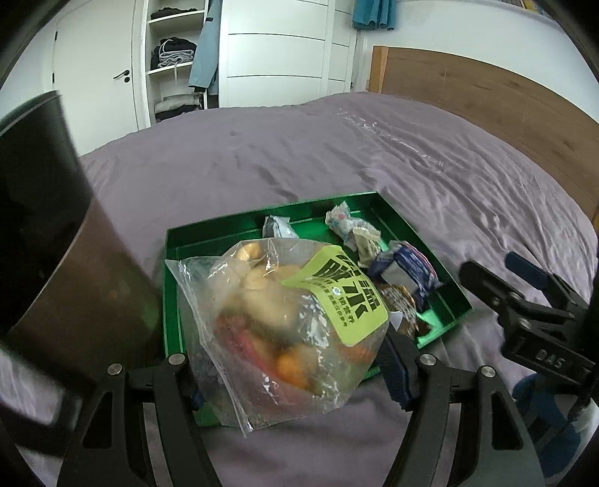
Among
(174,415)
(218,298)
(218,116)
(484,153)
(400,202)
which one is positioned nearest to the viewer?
(174,415)

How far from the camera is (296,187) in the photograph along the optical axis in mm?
362

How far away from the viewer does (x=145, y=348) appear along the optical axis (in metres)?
0.146

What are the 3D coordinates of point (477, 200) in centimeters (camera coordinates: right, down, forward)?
(38.0, -11.4, 37.6)

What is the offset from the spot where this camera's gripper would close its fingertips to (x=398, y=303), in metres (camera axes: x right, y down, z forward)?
(0.089, 0.009, 0.059)

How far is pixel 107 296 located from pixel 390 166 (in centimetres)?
51.5

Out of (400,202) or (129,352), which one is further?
(400,202)

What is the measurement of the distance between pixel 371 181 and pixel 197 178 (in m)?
0.312

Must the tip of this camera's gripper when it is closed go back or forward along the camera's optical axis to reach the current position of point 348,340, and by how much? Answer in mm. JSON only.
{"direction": "back", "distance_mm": 54}

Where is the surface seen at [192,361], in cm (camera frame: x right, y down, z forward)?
(-3.9, 4.0, 7.2)

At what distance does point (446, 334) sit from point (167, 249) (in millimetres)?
328

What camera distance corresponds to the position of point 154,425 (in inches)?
4.77

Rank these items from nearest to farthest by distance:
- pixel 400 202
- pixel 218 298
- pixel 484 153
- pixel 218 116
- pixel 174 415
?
pixel 174 415 < pixel 218 298 < pixel 400 202 < pixel 484 153 < pixel 218 116

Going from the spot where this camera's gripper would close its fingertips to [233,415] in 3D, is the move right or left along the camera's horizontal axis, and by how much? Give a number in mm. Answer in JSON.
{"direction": "left", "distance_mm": 25}

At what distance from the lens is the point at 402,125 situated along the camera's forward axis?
63.3 cm

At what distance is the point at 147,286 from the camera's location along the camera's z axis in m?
0.174

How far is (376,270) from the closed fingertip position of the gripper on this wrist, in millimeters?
132

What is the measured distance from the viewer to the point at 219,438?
12.4cm

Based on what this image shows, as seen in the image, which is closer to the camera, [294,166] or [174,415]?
[174,415]

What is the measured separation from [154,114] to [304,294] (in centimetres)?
169.3

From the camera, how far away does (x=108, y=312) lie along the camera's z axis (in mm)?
106

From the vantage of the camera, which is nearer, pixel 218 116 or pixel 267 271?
pixel 267 271

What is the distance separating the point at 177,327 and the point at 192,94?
1.610 m

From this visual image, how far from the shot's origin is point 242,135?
1.857ft

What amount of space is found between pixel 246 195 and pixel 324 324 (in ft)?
0.995

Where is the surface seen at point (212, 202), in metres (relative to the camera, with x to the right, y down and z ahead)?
(-0.130, -0.078, 0.327)

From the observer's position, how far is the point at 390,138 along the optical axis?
23.96 inches
